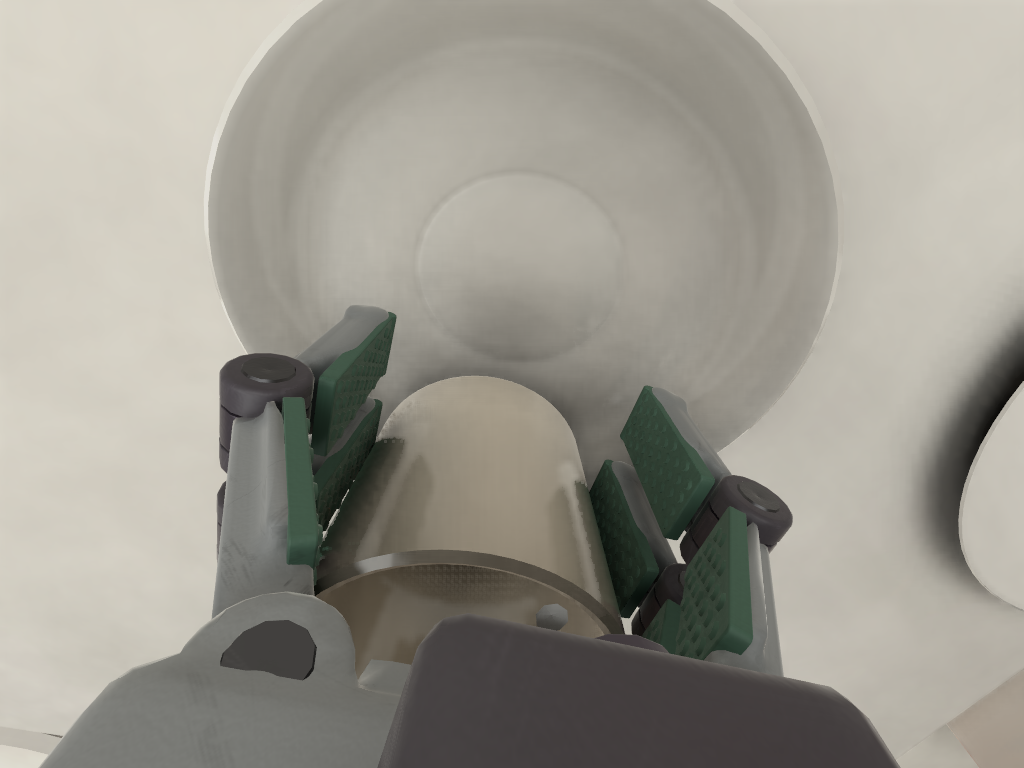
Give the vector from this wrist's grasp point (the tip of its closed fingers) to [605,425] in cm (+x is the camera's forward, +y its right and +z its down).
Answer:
(6.0, 4.4, 0.2)

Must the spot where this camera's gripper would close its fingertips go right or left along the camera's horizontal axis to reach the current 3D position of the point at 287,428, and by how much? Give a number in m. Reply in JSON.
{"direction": "left", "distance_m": 0.034}

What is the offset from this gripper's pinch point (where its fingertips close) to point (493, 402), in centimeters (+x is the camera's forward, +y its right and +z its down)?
(0.7, -0.3, -1.1)

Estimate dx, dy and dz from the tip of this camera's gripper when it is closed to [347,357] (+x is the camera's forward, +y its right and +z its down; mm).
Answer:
(-36, -34, -22)

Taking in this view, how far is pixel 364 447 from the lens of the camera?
134 mm

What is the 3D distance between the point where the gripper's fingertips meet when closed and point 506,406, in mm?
12

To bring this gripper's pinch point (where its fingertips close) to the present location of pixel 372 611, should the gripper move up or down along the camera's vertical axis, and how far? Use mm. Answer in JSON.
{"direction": "down", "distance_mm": 57}

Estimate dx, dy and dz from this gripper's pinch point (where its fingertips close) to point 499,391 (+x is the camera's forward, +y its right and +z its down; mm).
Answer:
(15, -1, -14)

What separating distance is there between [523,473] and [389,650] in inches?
3.07

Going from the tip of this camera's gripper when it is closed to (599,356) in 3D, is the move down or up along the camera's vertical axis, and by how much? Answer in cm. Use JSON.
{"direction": "up", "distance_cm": 2.8}

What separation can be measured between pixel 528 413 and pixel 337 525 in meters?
0.065

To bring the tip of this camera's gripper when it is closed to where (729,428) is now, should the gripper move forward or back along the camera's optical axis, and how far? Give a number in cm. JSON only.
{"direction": "forward", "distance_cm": 2.3}

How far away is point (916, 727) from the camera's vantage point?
33.5 cm

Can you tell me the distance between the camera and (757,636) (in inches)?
2.56

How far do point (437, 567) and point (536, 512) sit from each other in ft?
0.293

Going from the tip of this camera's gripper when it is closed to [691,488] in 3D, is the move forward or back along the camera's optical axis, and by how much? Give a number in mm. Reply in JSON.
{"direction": "back", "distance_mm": 33}

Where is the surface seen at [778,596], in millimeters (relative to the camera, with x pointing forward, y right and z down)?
(270, 162, 129)

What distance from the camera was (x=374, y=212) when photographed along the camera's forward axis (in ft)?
0.483

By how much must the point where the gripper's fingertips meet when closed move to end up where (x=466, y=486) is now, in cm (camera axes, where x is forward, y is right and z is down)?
(-3.1, -0.7, 0.7)

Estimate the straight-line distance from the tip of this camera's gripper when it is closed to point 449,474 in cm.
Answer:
3.0
